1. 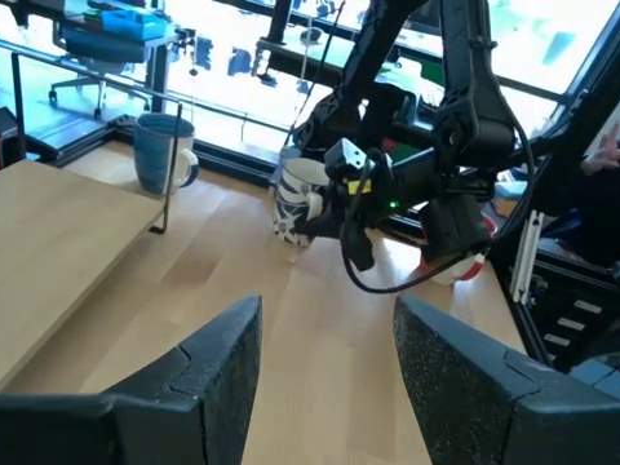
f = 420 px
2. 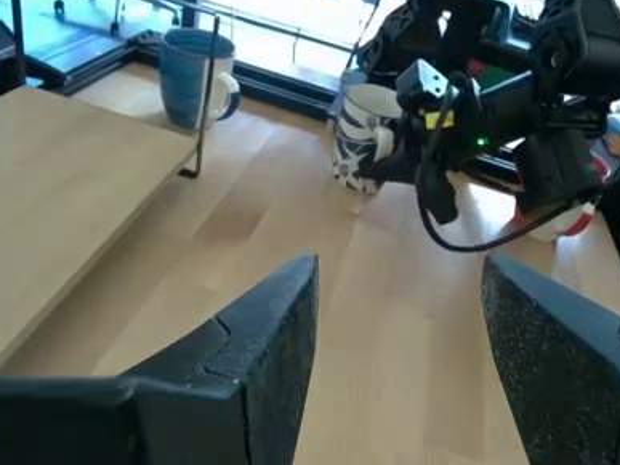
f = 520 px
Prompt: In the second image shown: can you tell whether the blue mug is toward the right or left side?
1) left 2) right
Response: 1) left

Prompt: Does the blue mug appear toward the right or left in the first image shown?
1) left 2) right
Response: 1) left

